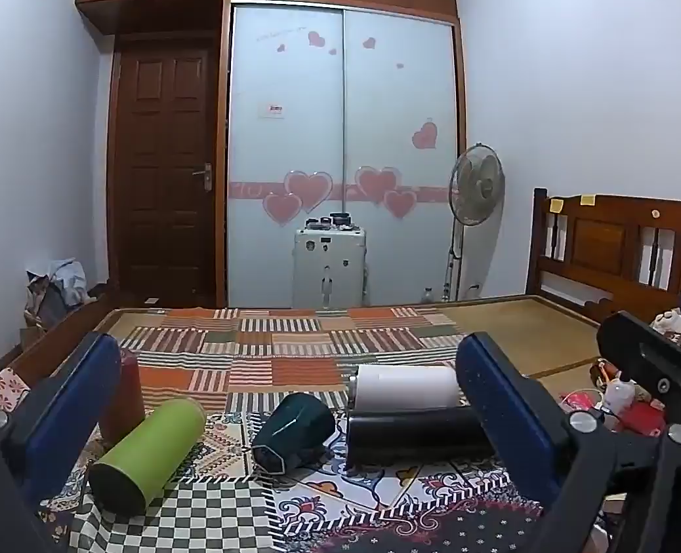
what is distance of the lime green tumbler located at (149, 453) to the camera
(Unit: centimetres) ~34.1 centimetres
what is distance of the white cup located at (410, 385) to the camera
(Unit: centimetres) ~48.5 centimetres
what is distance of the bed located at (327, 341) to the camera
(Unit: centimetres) ~130.2 centimetres
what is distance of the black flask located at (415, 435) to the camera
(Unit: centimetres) ~41.8 centimetres
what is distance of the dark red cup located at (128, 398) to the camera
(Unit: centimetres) ~39.0 centimetres
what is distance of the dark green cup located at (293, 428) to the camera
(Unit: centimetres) ~41.1 centimetres
